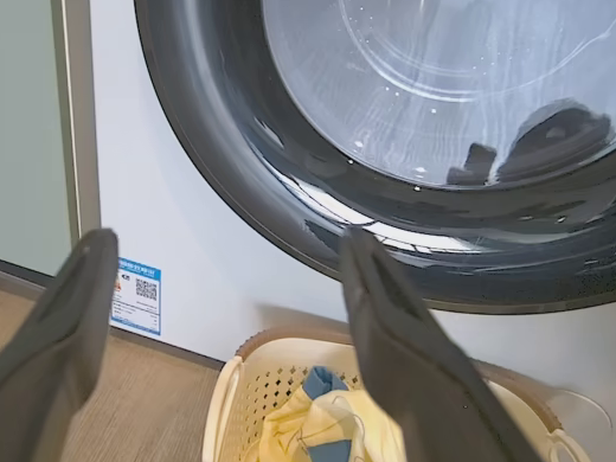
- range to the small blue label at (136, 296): 26.3 in
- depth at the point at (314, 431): 21.5 in
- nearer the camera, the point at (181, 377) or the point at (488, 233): the point at (488, 233)
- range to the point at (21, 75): 20.2 in
